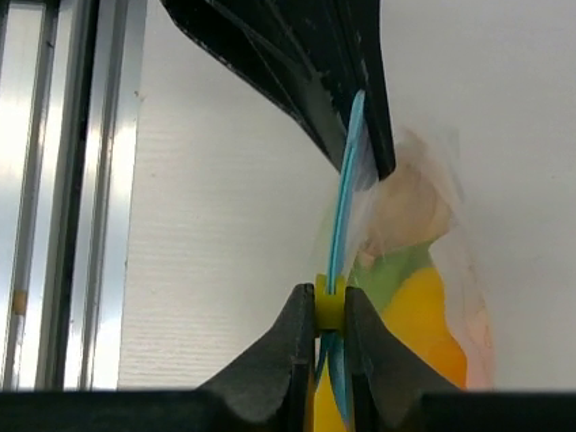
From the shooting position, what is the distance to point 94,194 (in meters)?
0.333

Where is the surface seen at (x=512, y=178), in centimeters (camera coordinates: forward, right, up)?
(34.3, 15.0, 2.5)

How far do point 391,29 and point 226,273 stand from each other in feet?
0.643

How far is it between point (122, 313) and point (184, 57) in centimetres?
16.4

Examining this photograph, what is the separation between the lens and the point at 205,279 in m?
0.326

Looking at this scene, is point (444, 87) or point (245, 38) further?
point (444, 87)

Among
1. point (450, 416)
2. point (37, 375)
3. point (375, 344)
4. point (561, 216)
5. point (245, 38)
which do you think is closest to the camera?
point (450, 416)

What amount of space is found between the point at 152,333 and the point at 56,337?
0.055 m

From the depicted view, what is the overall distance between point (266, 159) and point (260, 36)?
0.201m

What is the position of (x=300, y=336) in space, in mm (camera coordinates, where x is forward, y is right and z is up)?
(105, 3, -24)

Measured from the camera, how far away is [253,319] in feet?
1.059

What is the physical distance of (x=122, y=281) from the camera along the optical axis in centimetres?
32.4

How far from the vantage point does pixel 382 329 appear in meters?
0.108

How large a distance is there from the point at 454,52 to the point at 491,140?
0.066 metres

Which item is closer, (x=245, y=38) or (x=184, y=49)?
(x=245, y=38)

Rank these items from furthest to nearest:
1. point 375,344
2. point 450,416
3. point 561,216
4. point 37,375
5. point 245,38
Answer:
point 561,216 → point 37,375 → point 245,38 → point 375,344 → point 450,416

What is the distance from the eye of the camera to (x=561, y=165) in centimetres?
34.6

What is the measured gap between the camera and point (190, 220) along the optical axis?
331mm

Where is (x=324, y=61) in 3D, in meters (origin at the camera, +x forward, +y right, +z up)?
(0.128, 0.009, 0.037)

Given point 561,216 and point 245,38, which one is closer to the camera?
point 245,38

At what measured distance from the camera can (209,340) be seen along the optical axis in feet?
1.050

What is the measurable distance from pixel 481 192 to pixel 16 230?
11.33 inches

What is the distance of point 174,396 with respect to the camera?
3.5 centimetres
